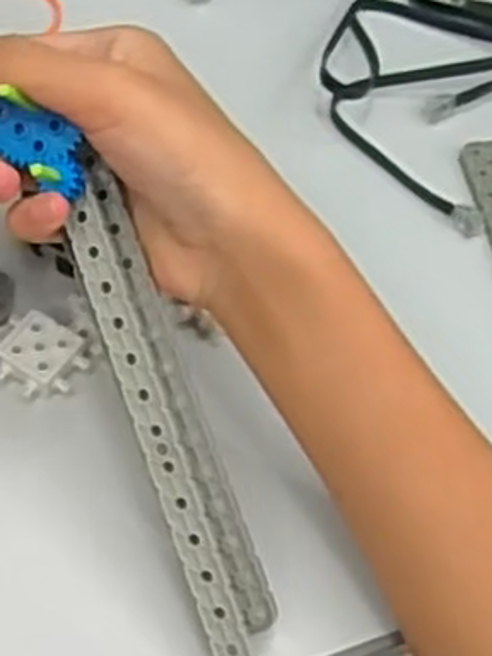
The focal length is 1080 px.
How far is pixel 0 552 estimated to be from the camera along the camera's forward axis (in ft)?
1.215

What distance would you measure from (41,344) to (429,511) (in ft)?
0.522

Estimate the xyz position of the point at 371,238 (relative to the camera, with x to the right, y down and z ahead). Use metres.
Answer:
(0.055, -0.039, 0.489)

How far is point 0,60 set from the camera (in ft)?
1.111

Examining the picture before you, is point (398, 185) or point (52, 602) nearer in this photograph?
point (52, 602)

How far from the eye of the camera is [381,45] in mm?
536

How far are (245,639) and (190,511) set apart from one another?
0.149 ft

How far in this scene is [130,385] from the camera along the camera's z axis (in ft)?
1.165

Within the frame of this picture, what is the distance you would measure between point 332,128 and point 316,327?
0.602 feet

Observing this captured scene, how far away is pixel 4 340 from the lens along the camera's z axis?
16.06 inches

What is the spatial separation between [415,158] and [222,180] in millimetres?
188

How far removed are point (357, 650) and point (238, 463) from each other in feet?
0.262

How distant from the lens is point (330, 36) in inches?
21.02

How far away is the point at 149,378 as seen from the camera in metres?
0.357

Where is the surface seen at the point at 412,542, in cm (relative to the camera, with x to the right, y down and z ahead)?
(5.3, 6.9, 34.9)

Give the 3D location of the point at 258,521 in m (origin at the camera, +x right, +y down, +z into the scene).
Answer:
(0.005, 0.071, 0.394)

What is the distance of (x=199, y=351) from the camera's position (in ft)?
1.383

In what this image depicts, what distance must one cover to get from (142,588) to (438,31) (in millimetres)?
323

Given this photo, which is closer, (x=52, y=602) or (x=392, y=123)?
(x=52, y=602)

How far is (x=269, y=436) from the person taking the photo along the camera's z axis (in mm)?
407
